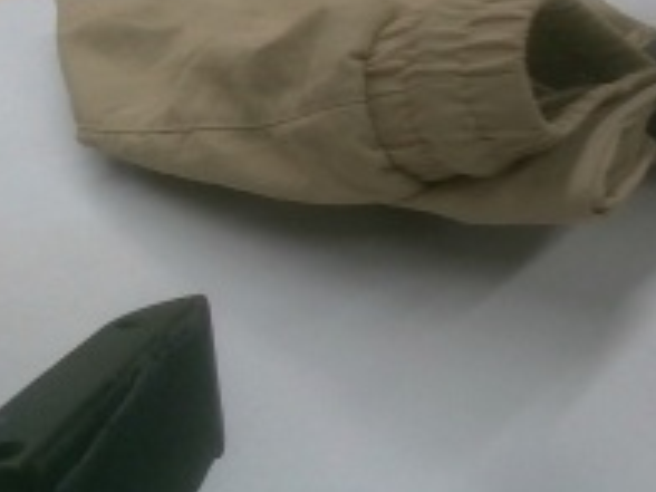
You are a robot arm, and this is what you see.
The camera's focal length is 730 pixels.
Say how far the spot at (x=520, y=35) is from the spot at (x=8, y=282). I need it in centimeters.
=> 16.2
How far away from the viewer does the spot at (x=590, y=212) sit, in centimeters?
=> 19.1
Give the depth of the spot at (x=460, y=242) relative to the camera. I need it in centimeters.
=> 23.8
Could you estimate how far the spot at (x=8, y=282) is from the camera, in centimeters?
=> 23.0
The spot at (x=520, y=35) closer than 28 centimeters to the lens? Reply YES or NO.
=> YES
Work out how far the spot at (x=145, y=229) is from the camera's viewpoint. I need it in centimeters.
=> 24.8
